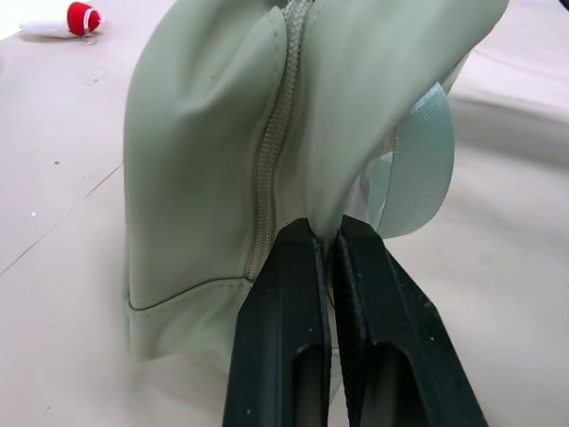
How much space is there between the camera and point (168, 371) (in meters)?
0.189

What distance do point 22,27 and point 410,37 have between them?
628 mm

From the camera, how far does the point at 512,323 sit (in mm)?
192

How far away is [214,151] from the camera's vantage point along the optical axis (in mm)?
100

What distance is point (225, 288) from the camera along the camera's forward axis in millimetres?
123

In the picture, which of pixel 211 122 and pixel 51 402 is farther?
pixel 51 402

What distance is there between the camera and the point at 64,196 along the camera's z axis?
0.952 feet

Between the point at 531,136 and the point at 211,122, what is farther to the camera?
the point at 531,136

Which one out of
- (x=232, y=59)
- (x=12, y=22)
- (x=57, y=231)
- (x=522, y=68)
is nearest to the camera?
(x=232, y=59)

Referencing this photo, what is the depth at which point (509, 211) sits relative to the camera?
0.805 ft

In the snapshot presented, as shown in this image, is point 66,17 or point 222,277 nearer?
point 222,277

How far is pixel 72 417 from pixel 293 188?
165mm

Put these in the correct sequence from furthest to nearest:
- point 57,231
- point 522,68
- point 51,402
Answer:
point 522,68, point 57,231, point 51,402

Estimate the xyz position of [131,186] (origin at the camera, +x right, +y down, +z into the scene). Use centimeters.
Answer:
(-4.2, -0.8, 10.2)

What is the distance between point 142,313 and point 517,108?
0.357 metres

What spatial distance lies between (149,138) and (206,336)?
7.2cm

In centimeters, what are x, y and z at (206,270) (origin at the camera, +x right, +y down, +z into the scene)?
(-2.5, 1.8, 11.9)

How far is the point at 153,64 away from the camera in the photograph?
0.096m

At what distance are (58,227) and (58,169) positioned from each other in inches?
2.93

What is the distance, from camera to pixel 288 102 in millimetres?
95

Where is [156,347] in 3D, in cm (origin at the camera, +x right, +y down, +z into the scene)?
(-4.6, 4.8, 13.4)

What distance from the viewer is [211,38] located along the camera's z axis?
0.319 ft

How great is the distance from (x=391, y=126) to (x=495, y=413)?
15.9 cm
